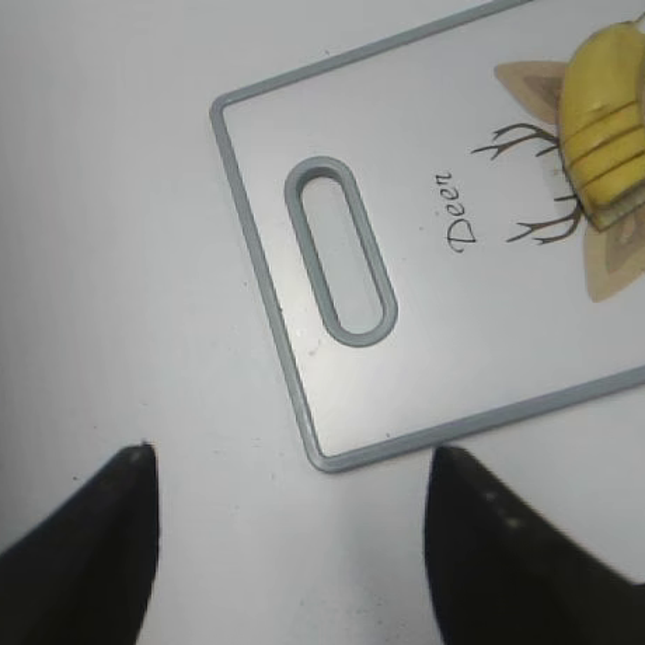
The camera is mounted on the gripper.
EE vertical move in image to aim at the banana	Up.
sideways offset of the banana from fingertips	15 cm to the right.
